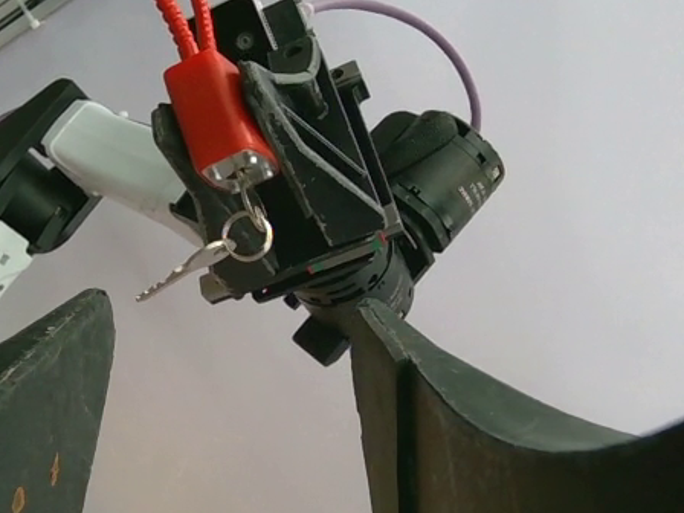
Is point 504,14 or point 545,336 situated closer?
point 504,14

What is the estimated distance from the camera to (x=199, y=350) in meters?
0.731

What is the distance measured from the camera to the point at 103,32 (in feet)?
2.027

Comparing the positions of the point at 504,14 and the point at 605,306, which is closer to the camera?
the point at 504,14

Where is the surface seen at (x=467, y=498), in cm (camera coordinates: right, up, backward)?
(1.3, -2.5, -7.2)

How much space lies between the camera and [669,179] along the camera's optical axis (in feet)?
2.310

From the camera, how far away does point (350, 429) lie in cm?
77.1

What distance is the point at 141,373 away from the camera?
0.735 m

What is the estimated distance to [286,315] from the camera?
724 mm

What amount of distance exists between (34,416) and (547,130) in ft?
2.154

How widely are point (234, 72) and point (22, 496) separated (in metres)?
0.118

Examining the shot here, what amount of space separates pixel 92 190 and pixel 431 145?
10.34 inches

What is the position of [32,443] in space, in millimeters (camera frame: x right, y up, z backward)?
(-46, -28, -92)

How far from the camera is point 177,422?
75.6cm

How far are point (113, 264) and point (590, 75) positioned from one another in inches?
20.68

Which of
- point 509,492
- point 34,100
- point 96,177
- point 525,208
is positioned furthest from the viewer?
point 525,208

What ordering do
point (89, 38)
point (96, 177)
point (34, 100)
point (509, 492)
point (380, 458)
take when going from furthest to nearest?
1. point (89, 38)
2. point (34, 100)
3. point (96, 177)
4. point (380, 458)
5. point (509, 492)

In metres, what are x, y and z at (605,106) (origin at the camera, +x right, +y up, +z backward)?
(0.257, 0.149, -0.678)

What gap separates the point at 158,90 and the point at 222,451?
0.420 m

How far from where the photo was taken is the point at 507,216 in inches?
27.77

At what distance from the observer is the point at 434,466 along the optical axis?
0.084m

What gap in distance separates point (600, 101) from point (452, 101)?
14.4 centimetres

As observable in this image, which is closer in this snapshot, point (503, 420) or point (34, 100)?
point (503, 420)
